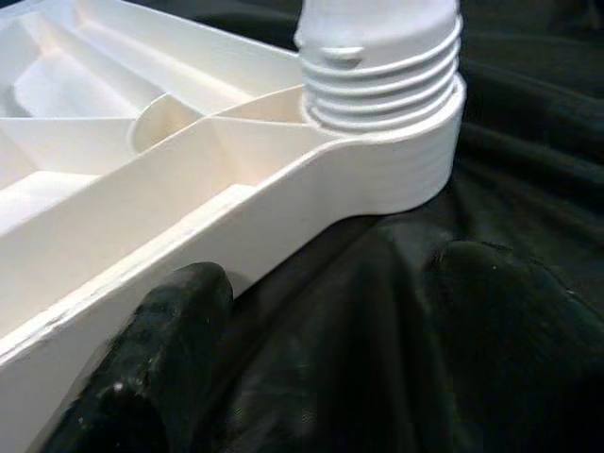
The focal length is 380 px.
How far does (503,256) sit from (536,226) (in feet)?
0.200

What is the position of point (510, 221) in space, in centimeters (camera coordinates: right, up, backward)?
(7.1, 0.0, -13.0)

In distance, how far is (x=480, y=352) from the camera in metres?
0.078

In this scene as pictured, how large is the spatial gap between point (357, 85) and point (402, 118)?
0.70 inches

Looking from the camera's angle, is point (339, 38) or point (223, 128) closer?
point (339, 38)

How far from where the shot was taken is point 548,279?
6.8 cm

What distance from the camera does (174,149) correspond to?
0.471ft

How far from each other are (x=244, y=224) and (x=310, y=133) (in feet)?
0.139

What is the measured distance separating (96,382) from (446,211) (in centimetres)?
12.0

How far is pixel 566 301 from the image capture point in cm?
6.3

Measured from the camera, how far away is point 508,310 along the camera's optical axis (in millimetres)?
69

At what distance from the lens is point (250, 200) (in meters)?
0.105

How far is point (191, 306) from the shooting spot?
73 millimetres

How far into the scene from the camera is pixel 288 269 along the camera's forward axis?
0.429ft

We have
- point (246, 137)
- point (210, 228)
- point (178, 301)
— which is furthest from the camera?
point (246, 137)

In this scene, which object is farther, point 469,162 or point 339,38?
point 469,162

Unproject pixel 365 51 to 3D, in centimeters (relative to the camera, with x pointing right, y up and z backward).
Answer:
(1.7, 4.6, -10.1)

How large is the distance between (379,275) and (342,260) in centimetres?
1.4

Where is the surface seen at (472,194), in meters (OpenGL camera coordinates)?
(0.064, 0.010, -0.142)

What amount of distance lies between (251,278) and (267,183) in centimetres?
3.5

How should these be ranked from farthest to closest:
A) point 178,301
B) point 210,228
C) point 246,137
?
point 246,137 → point 210,228 → point 178,301

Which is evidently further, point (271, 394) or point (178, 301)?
point (271, 394)

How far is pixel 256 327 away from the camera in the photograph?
116mm
